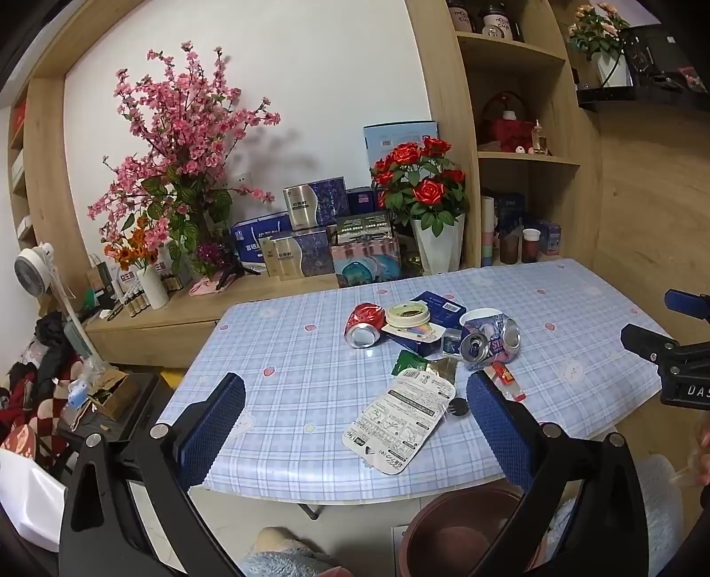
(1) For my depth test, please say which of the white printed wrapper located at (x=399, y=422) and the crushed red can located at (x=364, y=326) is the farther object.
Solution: The crushed red can
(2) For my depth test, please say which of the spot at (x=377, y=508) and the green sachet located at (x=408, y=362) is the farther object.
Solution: The spot at (x=377, y=508)
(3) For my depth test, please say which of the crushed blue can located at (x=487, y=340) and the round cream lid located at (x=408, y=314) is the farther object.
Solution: The round cream lid
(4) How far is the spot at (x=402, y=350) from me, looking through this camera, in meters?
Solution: Approx. 0.502 m
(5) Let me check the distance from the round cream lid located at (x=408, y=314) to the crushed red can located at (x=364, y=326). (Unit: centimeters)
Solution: Approx. 8.7 cm
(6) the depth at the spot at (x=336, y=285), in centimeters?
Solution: Approx. 90.5 cm
